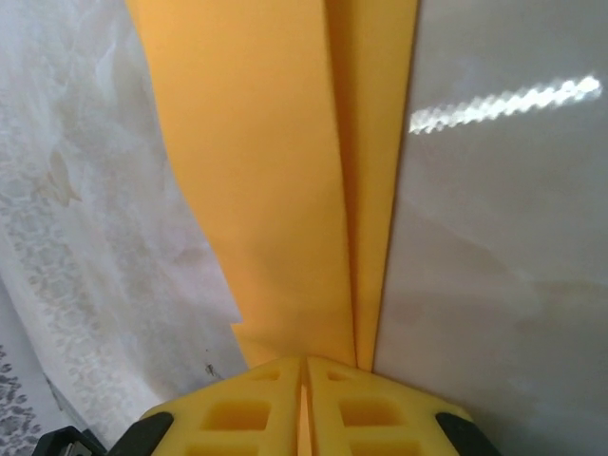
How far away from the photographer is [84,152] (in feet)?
0.494

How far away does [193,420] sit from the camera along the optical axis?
61 millimetres

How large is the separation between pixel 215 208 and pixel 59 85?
0.107 m

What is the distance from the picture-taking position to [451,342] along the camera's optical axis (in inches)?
2.54

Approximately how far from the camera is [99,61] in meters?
0.116

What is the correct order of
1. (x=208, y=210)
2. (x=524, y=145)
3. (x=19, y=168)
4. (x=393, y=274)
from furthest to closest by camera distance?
1. (x=19, y=168)
2. (x=208, y=210)
3. (x=393, y=274)
4. (x=524, y=145)

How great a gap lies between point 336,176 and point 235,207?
0.097ft

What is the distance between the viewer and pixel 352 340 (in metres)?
0.077

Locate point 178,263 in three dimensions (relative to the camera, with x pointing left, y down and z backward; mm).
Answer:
(43, 11, -126)

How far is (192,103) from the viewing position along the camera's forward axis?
0.264 ft

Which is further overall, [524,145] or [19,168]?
[19,168]

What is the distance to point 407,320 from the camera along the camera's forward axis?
2.73 inches

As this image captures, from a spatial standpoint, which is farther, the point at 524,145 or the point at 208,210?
the point at 208,210

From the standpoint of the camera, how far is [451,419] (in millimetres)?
61

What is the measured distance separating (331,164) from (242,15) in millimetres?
30

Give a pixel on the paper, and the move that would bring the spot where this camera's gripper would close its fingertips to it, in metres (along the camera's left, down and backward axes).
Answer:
[267,170], offset (0.008, -0.047, 0.020)

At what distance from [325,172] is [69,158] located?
14.9 centimetres

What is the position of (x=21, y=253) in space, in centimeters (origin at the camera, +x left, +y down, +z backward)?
(26.8, 2.0, -35.0)
